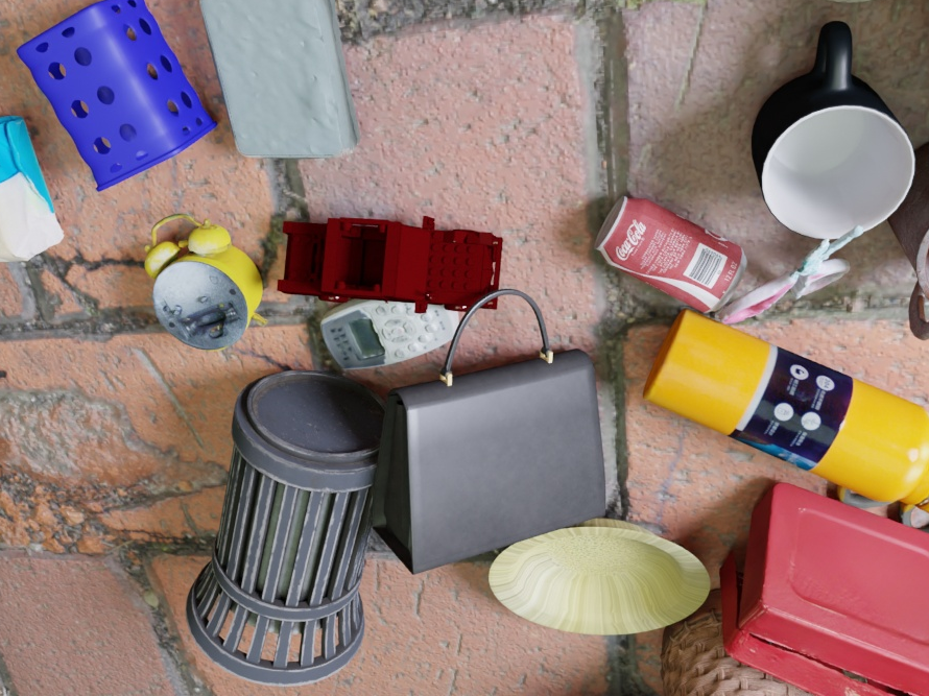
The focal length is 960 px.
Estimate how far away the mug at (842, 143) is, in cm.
60.0
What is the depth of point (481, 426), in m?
0.696
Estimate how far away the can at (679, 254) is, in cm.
68.7
